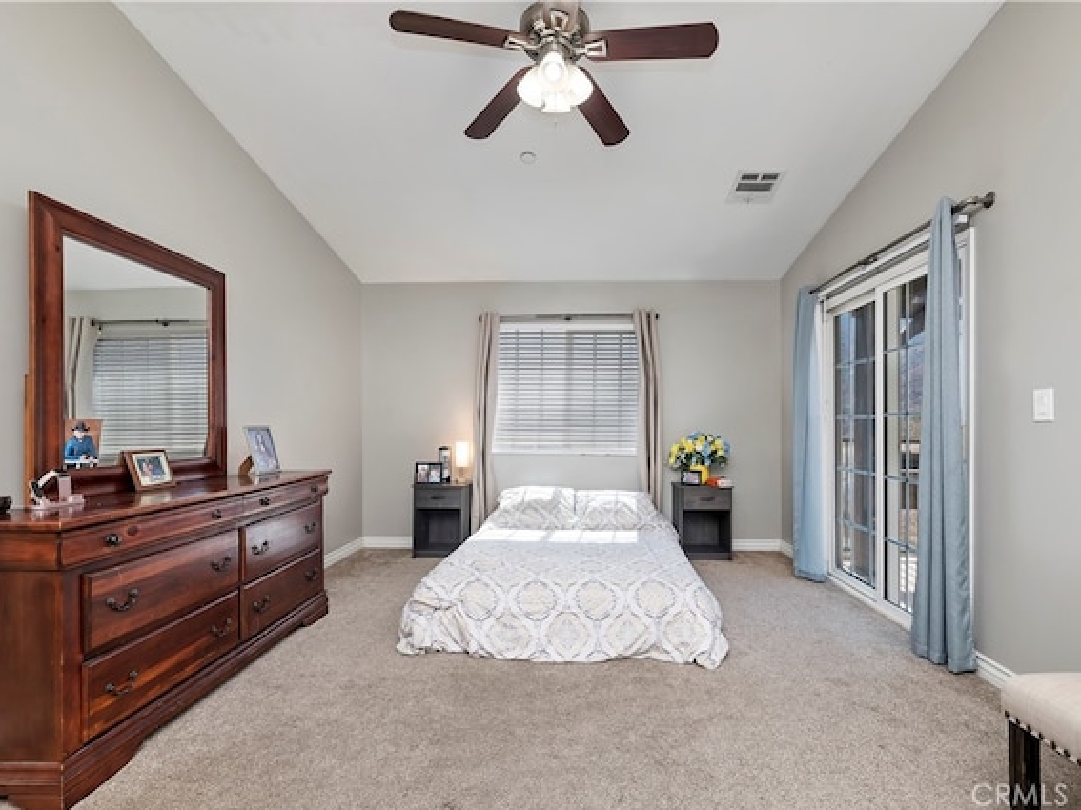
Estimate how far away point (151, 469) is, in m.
2.69
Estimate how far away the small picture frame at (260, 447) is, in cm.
340.2
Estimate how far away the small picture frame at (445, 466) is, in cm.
516.8
